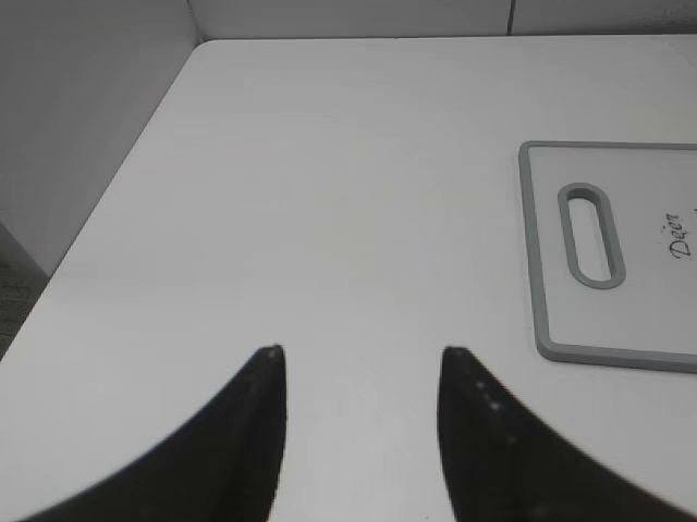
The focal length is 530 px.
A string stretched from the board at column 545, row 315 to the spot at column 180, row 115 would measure 43.1 cm.
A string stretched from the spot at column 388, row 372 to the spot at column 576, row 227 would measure 19.9 cm.
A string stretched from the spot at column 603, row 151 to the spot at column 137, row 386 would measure 43.2 cm.
